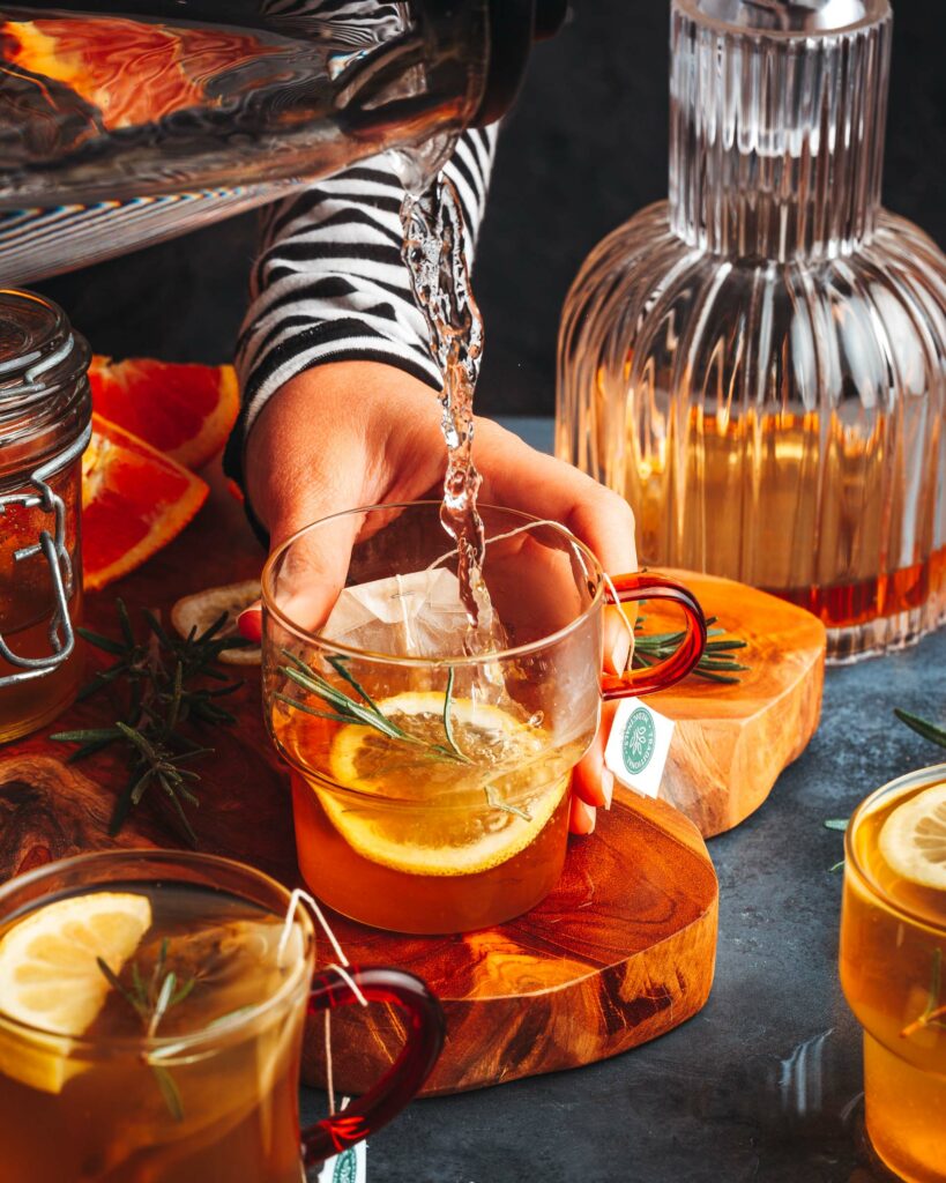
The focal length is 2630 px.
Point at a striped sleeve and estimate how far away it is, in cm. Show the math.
Pixel: (343, 281)
Opposite edges: (228, 470), (492, 127)
Apparent size = sqrt((492 - 228)^2 + (470 - 127)^2) = 433 px
Actual size ≈ 14.1 cm
Depth = focal length * actual size / apparent size = 2630 * 14.1 / 433 = 85.6 cm
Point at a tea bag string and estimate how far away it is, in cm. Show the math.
Pixel: (335, 966)
Opposite edges: (299, 887), (333, 1115)
Apparent size = sqrt((333 - 299)^2 + (1115 - 887)^2) = 231 px
Actual size ≈ 4.8 cm
Depth = focal length * actual size / apparent size = 2630 * 4.8 / 231 = 54.6 cm
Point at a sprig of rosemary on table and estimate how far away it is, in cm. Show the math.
Pixel: (156, 708)
Opposite edges: (116, 832), (156, 617)
Apparent size = sqrt((156 - 116)^2 + (832 - 617)^2) = 219 px
Actual size ≈ 6.2 cm
Depth = focal length * actual size / apparent size = 2630 * 6.2 / 219 = 74.5 cm
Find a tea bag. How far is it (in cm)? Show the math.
Pixel: (411, 619)
Opposite edges: (332, 611), (501, 626)
Apparent size = sqrt((501 - 332)^2 + (626 - 611)^2) = 170 px
Actual size ≈ 4.5 cm
Depth = focal length * actual size / apparent size = 2630 * 4.5 / 170 = 69.6 cm
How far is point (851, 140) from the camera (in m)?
0.812
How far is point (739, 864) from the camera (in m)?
0.724
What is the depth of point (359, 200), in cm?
87.4
